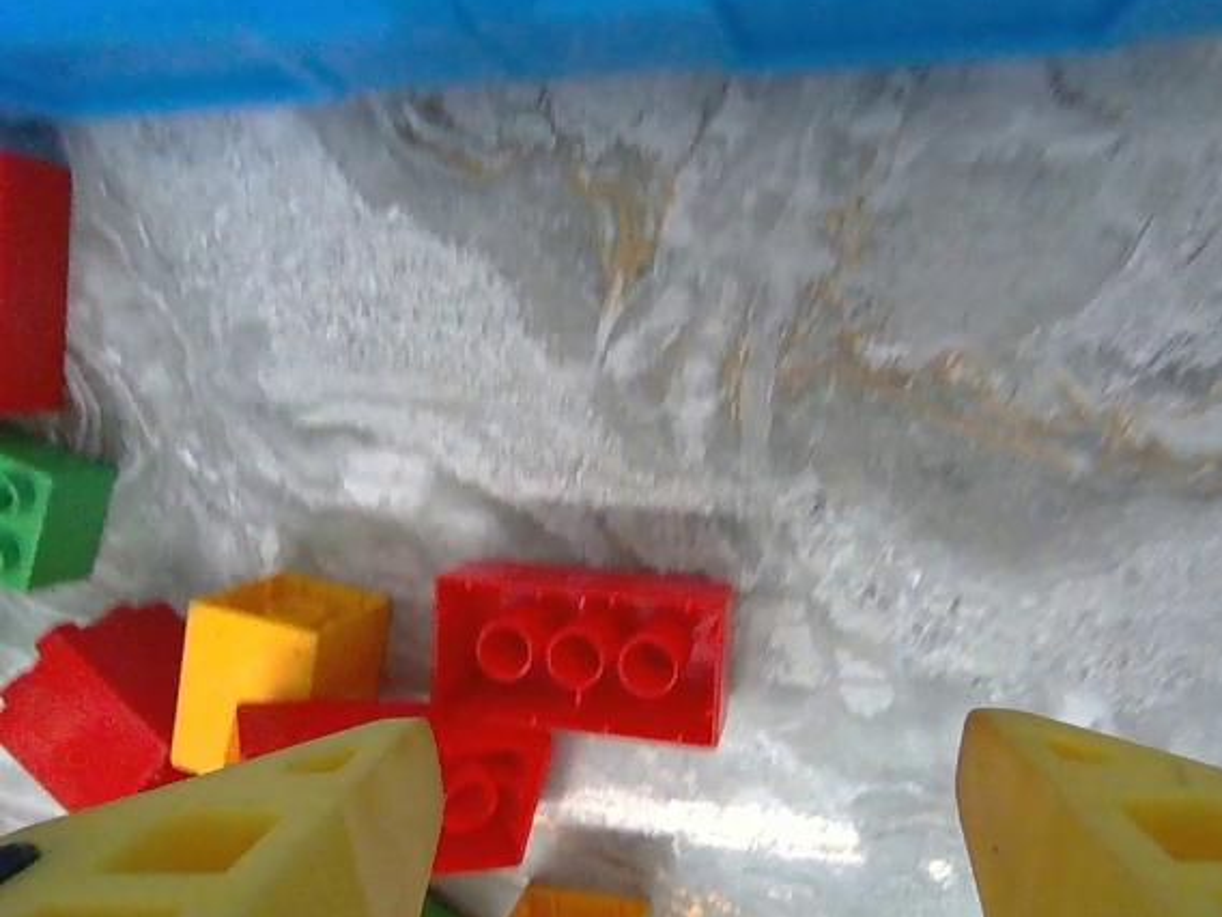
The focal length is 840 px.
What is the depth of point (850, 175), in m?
0.185
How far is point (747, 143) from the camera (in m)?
0.188
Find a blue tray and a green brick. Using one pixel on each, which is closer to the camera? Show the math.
Blue tray: pixel (125, 16), depth ≈ 15.1 cm
Green brick: pixel (54, 491), depth ≈ 20.3 cm
Compare the depths: 15.1 < 20.3
Closer to the camera: blue tray
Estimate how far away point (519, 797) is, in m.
0.188
